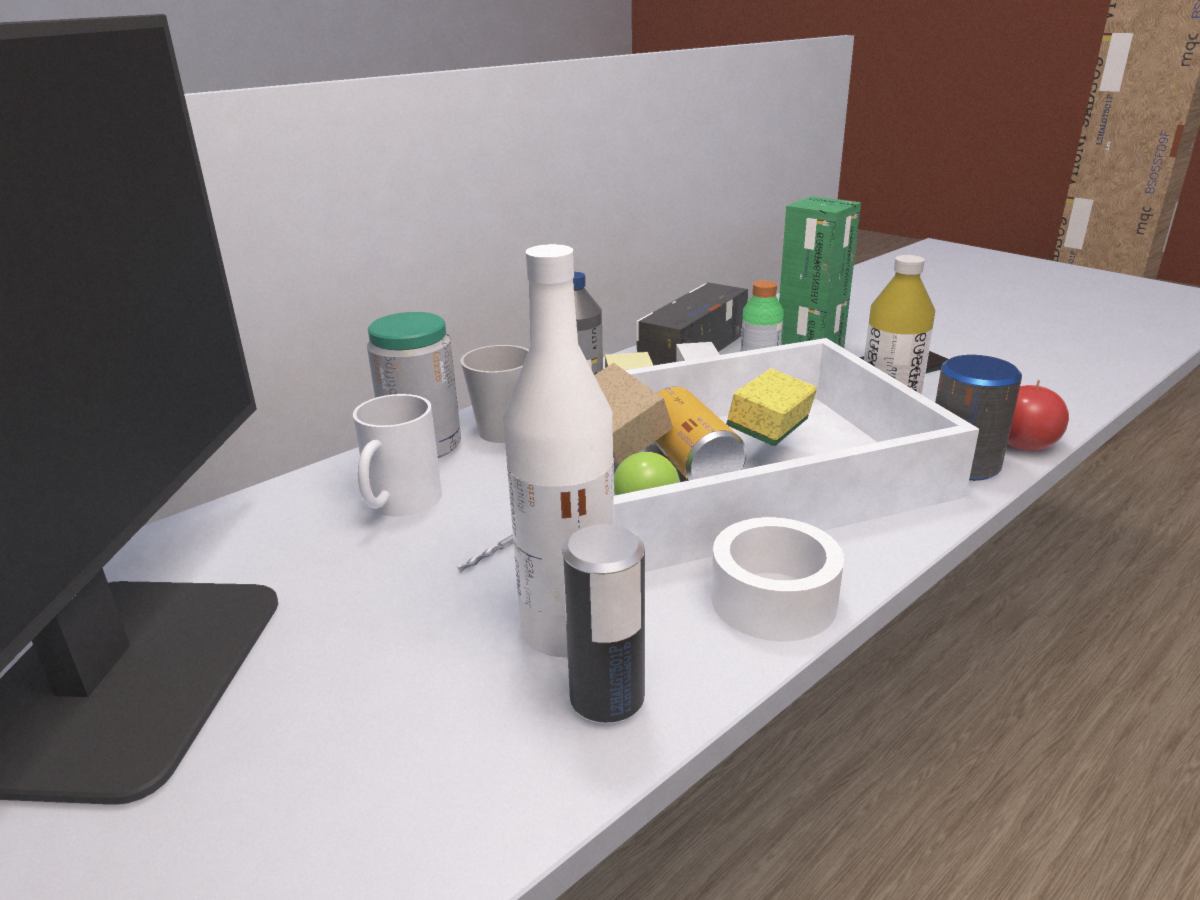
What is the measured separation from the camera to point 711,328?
3.813 feet

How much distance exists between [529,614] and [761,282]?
0.617 metres

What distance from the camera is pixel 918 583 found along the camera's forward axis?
2.446 ft

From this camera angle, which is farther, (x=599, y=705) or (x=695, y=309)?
(x=695, y=309)

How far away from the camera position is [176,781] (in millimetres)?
562

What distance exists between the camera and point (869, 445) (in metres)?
0.789

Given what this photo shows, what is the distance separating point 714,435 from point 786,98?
104.1cm

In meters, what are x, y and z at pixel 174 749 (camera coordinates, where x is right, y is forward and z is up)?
(-0.281, 0.573, -0.198)

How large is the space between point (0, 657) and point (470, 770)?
292 mm

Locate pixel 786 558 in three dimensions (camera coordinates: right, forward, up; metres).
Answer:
(0.158, 0.736, -0.092)

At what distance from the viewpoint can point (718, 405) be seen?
3.298 feet

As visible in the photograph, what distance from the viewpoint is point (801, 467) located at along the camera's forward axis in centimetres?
76.0

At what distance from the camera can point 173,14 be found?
3.117m

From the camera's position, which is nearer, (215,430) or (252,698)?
(252,698)

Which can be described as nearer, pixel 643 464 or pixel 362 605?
pixel 362 605

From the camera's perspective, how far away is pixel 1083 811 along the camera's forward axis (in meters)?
1.257

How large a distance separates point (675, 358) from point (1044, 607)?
1.027 m
